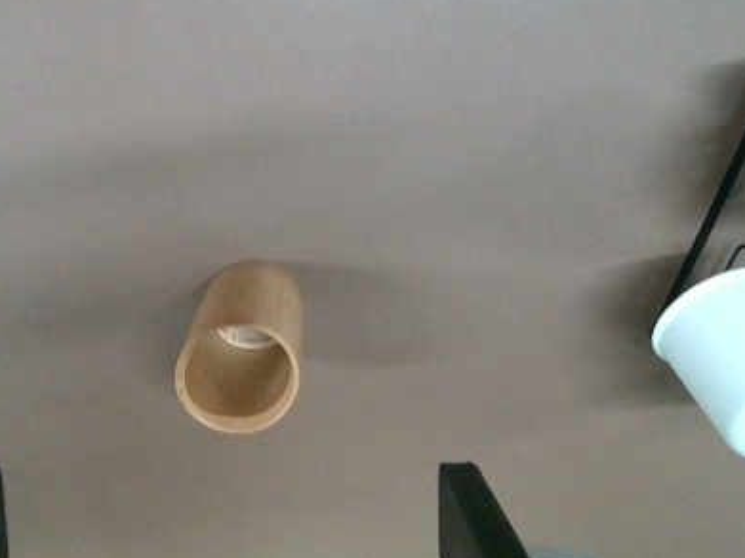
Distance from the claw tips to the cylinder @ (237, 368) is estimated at 15.6 inches.
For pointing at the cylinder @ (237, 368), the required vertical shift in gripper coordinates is down.
